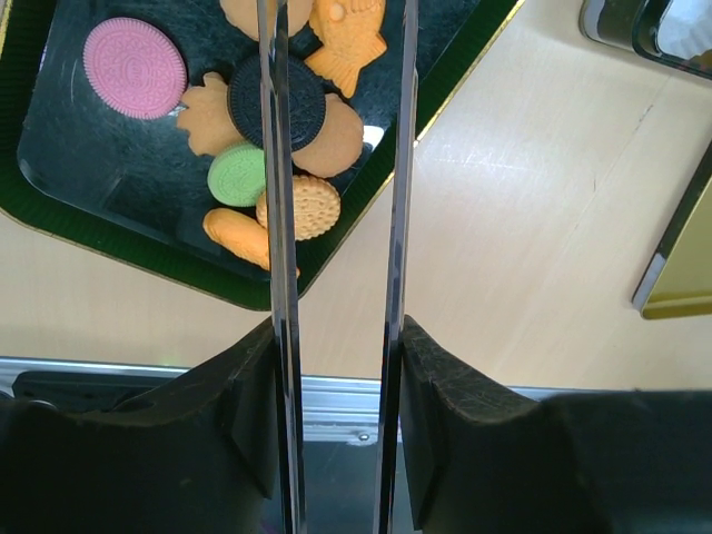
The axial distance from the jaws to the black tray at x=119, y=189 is 10.9 cm.
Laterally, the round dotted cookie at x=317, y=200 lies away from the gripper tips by 1.7 cm to the left.
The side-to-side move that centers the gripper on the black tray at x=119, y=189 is 12.9 cm to the left.
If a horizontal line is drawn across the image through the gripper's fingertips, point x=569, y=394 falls below it.
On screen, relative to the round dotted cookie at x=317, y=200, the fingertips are lower.
